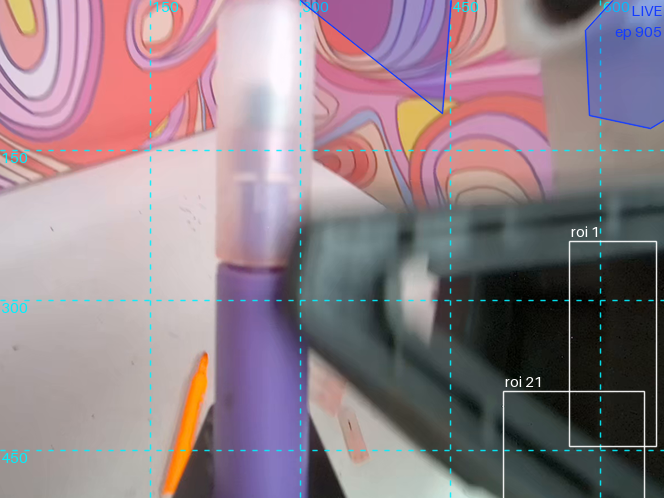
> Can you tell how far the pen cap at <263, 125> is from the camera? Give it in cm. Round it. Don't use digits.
Five centimetres.
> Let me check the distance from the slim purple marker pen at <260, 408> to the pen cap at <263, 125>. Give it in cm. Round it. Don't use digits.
Four centimetres.
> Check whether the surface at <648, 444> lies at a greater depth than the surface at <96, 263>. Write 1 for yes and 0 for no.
0
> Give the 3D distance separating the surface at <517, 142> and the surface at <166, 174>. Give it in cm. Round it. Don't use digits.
Fifty-three centimetres.
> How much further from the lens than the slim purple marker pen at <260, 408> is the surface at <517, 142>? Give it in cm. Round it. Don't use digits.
Fifty-six centimetres.
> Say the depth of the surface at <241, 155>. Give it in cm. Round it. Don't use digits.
Five centimetres.
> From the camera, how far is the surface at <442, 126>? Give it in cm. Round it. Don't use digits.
Sixty-six centimetres.
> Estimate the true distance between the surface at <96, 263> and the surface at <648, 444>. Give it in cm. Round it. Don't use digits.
Forty-six centimetres.
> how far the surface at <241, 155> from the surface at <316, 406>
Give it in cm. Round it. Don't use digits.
Thirty-seven centimetres.
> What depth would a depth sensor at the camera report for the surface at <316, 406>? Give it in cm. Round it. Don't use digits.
Thirty-nine centimetres.
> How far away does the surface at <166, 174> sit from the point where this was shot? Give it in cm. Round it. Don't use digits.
Fifty-six centimetres.
